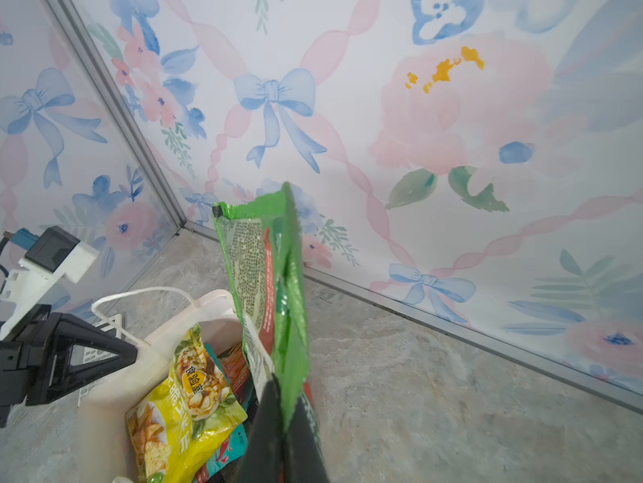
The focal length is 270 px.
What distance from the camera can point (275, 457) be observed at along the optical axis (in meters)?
0.062

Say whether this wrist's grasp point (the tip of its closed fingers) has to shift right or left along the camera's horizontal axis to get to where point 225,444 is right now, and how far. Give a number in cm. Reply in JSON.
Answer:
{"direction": "left", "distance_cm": 7.7}

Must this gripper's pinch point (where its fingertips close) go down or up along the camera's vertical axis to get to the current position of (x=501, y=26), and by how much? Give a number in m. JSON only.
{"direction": "up", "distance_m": 0.238}

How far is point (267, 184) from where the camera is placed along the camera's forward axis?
54.7 centimetres

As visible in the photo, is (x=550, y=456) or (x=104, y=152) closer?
(x=550, y=456)

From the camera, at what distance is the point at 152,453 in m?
0.249

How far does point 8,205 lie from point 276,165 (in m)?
0.501

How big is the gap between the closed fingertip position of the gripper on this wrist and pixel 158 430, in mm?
262

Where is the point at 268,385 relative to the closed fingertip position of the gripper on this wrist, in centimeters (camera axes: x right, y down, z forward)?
(-0.2, -0.7, -0.8)

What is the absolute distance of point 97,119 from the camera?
1.727 feet

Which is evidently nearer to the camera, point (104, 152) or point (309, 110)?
point (309, 110)

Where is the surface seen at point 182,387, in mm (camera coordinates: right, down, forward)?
(-146, 143, 265)

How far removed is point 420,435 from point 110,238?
2.512 feet

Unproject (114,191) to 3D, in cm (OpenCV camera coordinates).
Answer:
(-50.8, -11.5, 59.7)

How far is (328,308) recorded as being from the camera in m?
0.586

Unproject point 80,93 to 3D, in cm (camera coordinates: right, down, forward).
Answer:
(-49.1, -28.4, 48.5)

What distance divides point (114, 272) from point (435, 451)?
784mm

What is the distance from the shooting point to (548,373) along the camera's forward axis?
0.515 meters

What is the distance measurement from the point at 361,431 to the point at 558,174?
1.392 feet

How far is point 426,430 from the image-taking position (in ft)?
1.494

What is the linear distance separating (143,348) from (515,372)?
58.1cm

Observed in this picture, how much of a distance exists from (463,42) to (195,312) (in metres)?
0.397

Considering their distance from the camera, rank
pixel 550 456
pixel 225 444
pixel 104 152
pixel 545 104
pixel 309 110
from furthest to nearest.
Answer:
1. pixel 104 152
2. pixel 550 456
3. pixel 309 110
4. pixel 545 104
5. pixel 225 444

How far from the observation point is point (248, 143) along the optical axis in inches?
19.38

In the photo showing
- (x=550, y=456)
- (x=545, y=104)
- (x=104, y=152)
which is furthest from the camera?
(x=104, y=152)

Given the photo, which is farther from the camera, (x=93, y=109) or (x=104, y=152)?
(x=104, y=152)

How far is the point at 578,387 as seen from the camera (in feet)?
1.669
